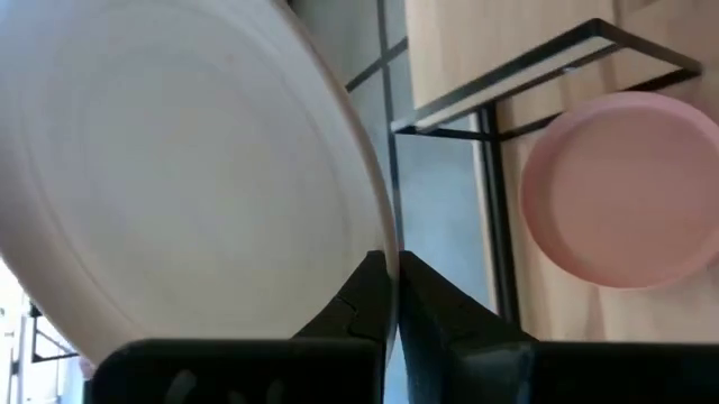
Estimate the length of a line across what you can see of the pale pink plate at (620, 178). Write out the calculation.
True size: about 18.6 cm
Opposite edges: (620, 93), (620, 287)
Size in pixels = 287 - 93 = 194 px
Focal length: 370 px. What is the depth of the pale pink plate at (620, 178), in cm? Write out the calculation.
Depth = focal length * true size / size in pixels = 370 * 18.6 / 194 = 35.5 cm
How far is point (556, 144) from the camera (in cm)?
40.1
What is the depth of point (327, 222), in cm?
12.4
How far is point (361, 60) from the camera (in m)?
2.470
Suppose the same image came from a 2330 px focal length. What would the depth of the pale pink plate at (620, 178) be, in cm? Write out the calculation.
Depth = focal length * true size / size in pixels = 2330 * 18.6 / 194 = 223.4 cm
